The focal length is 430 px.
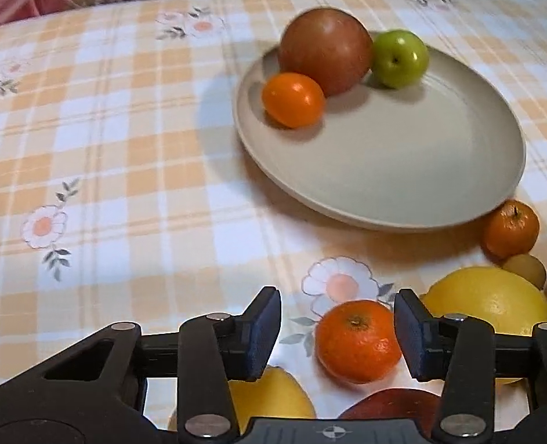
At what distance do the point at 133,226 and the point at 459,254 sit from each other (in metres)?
0.190

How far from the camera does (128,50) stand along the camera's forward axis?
0.341 m

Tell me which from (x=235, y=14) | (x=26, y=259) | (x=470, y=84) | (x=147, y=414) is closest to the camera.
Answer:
(x=147, y=414)

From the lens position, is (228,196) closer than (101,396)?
No

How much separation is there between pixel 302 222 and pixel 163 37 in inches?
8.83

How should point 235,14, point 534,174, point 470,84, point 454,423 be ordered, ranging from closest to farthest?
point 454,423, point 534,174, point 470,84, point 235,14

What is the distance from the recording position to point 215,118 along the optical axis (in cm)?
29.4

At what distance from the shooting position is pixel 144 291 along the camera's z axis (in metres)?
0.219

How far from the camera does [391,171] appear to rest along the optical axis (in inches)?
10.51

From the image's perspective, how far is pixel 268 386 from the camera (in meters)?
0.153

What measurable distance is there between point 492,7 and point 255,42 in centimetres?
31.8

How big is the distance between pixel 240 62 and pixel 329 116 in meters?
0.096

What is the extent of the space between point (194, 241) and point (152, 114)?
11.2 cm

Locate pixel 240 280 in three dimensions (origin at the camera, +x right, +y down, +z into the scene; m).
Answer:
(-0.018, 0.031, 0.225)

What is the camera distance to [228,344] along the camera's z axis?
0.349 feet

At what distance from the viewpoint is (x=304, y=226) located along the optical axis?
246mm

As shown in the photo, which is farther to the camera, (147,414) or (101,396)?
(147,414)

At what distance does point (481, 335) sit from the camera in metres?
0.091

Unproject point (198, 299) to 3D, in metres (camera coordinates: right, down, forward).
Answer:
(-0.039, 0.040, 0.218)

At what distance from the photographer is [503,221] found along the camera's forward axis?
0.725 ft

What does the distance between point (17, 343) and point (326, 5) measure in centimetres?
39.8

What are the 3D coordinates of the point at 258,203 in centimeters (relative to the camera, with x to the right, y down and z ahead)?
(-0.9, -1.1, 25.4)

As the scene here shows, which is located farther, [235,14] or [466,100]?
[235,14]
